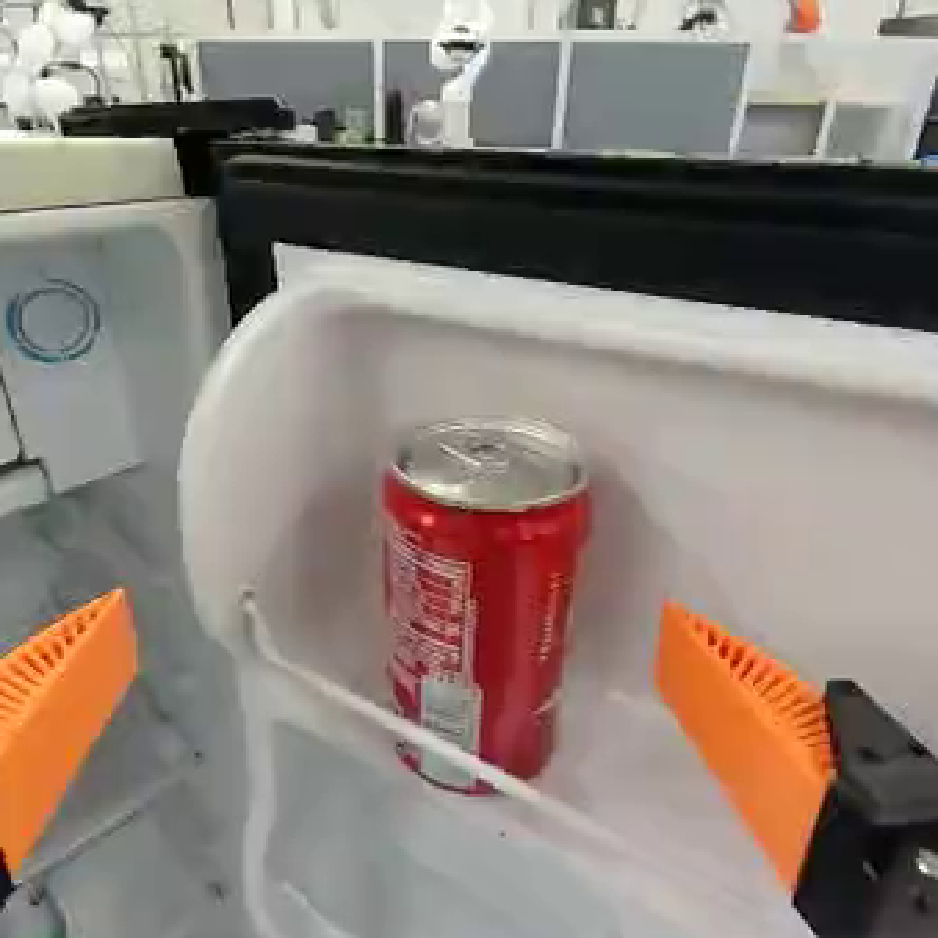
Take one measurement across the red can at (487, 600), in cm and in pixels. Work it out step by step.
Actual size: about 5.0 cm
Edge pixels: (385, 600), (571, 600)
Apparent size = 571 - 385 = 186 px
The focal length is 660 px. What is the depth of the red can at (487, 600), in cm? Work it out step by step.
Distance from the camera = focal length * actual size / apparent size = 660 * 5.0 / 186 = 17.7 cm
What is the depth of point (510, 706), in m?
0.182
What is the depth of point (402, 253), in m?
0.206
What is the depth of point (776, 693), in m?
0.139
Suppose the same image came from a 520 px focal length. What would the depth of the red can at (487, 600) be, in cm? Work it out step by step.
Distance from the camera = focal length * actual size / apparent size = 520 * 5.0 / 186 = 14.0 cm
